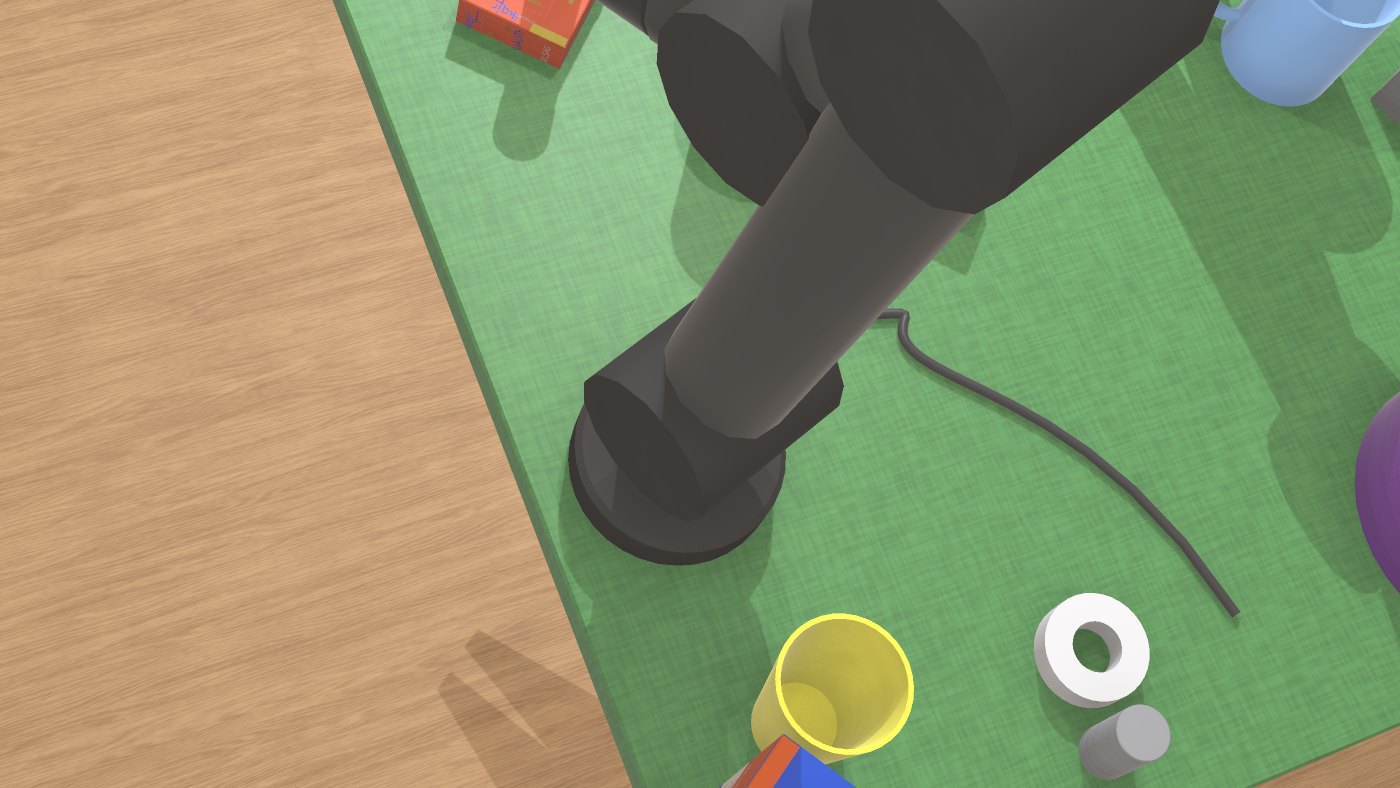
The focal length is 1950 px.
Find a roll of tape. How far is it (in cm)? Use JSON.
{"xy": [1117, 639], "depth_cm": 119.9}
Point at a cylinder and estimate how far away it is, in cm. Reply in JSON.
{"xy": [1124, 742], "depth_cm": 113.0}
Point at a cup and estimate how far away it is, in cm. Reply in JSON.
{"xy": [835, 689], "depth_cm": 114.7}
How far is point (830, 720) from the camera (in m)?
1.16
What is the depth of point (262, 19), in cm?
226.4
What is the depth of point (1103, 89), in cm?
66.3
